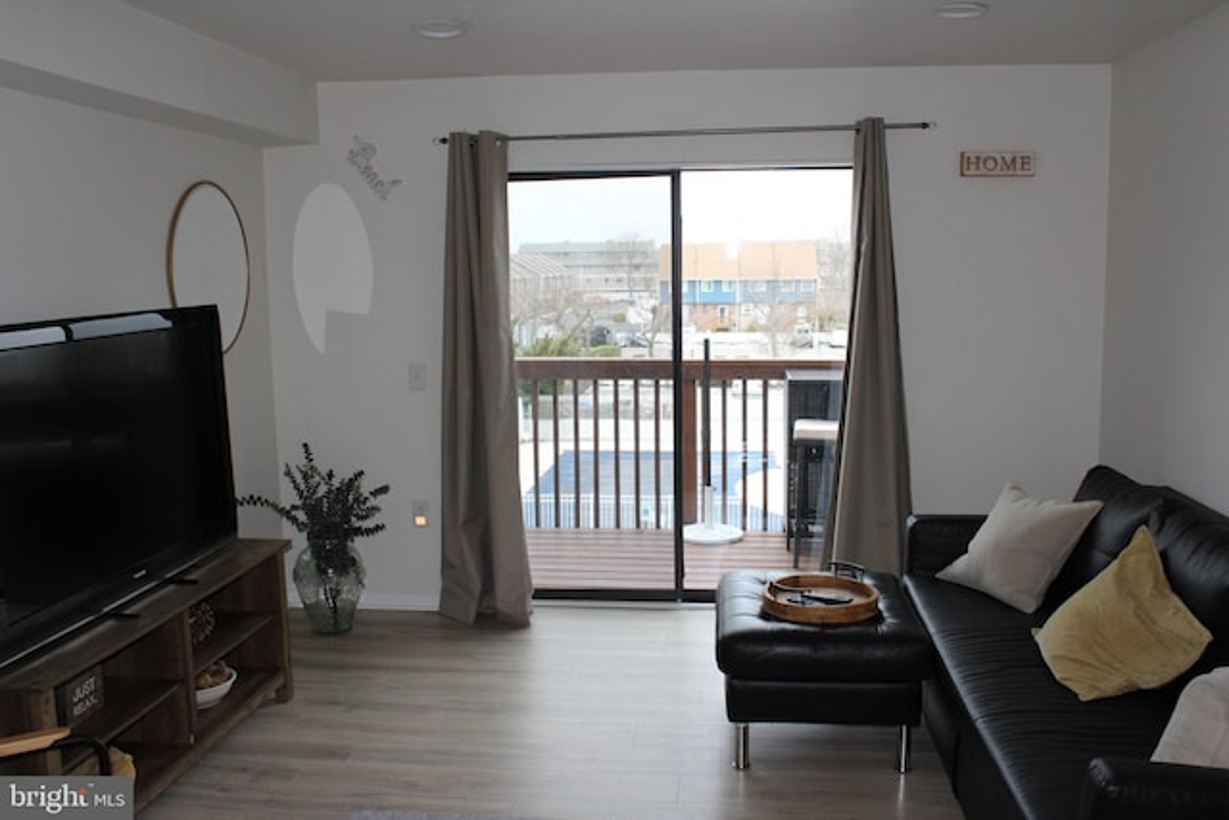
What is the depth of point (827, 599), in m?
3.580
